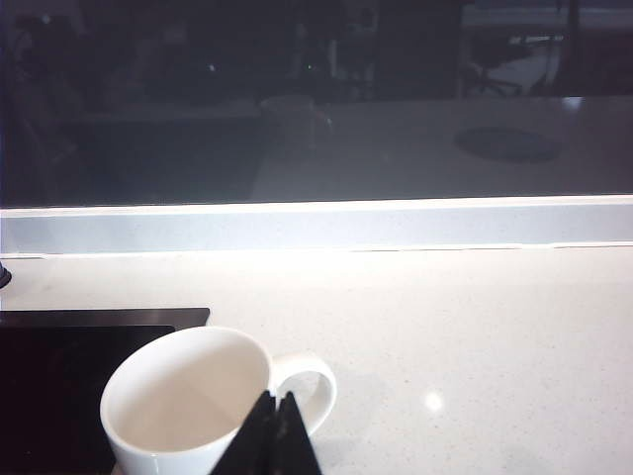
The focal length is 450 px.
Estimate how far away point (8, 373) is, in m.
0.361
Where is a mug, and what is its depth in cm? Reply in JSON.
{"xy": [176, 401], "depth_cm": 26.4}
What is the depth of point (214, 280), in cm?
47.5
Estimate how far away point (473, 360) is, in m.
0.361
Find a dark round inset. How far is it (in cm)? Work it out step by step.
Position in the image: (504, 143)
Edges: (455, 138), (560, 150)
Span in the image = sqrt((560 - 455)**2 + (150 - 138)**2) = 106 px
True span ~ 11.5 cm
Distance = focal length * true span / span in the image = 450 * 11.5 / 106 = 48.8 cm
